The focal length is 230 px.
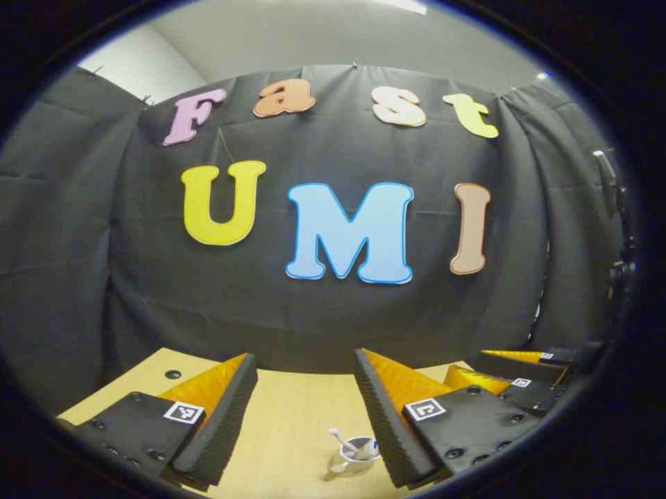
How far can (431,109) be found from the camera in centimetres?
58.0

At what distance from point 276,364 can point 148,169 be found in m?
1.012

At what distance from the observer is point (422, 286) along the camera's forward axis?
650mm

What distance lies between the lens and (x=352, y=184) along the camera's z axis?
619 mm

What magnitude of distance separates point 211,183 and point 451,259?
845 mm

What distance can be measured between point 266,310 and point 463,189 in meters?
0.787

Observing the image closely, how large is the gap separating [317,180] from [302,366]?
2.291 ft

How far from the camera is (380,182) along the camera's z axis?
612mm

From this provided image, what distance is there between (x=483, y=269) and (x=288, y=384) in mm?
829

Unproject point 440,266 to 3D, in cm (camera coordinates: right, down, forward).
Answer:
(34.9, 6.0, 64.7)

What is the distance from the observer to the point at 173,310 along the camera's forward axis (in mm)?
647

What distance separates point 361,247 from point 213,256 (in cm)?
47.3

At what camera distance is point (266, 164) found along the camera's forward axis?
2.019 ft

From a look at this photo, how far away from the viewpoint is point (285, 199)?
629mm

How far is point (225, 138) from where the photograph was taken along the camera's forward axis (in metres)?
0.605

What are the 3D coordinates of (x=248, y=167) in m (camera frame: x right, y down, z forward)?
(-0.260, -0.299, 0.615)

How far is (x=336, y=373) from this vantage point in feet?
2.183

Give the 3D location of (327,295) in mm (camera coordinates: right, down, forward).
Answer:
(-14, 159, 655)
